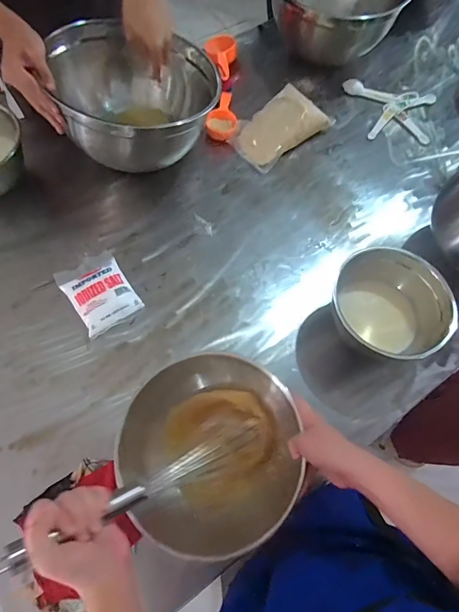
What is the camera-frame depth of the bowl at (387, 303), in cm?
65.3
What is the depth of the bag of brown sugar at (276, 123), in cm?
83.7
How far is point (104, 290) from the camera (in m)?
0.656
